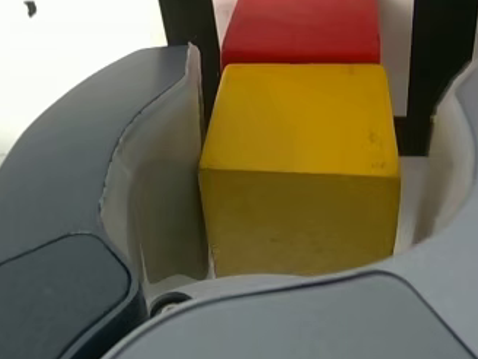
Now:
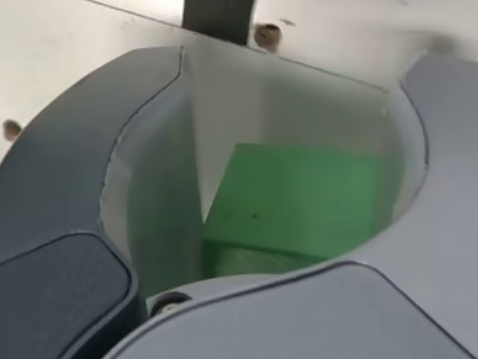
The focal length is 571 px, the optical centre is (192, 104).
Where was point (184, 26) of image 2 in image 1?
out of view
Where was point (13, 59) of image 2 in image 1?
out of view
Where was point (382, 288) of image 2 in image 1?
on the gripper
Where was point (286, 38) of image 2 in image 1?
out of view
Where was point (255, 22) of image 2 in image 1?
out of view
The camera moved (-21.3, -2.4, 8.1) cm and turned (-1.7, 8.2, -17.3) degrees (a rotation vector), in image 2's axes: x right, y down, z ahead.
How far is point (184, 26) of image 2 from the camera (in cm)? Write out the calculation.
Same point in image 1: out of view, so can't triangulate
Depth by eye: about 16.6 cm
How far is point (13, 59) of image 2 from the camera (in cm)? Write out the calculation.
Same point in image 1: out of view, so can't triangulate
Depth by eye: about 19.1 cm
